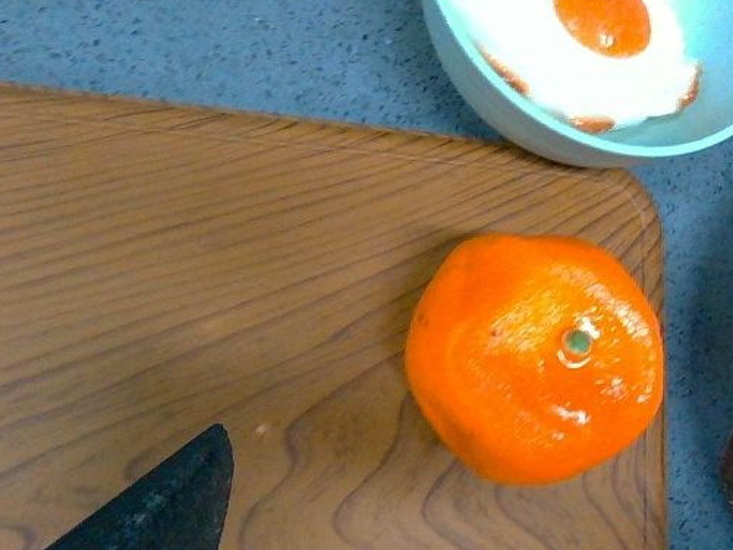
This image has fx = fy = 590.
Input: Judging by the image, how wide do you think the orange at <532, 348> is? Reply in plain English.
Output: Roughly 6.9 centimetres.
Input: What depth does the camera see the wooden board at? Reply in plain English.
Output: It's about 18.2 centimetres away.
